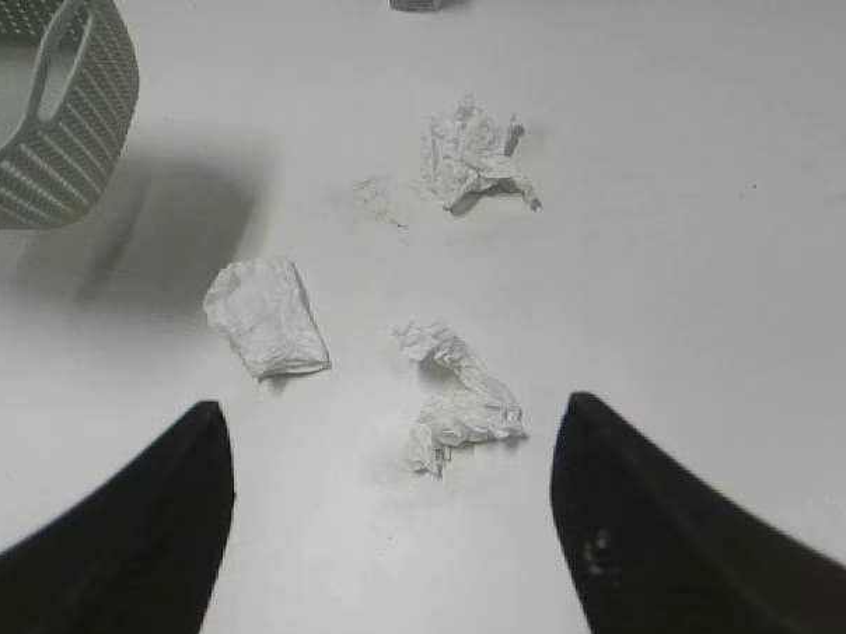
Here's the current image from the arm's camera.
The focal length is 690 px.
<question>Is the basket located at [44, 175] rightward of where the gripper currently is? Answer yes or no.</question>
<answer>no</answer>
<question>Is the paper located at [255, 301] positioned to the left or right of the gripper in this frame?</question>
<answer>left</answer>
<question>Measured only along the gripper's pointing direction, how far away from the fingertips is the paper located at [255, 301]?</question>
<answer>~26.5 cm</answer>
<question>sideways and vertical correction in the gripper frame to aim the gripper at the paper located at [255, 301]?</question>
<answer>left: 7.5 cm / down: 8.6 cm</answer>
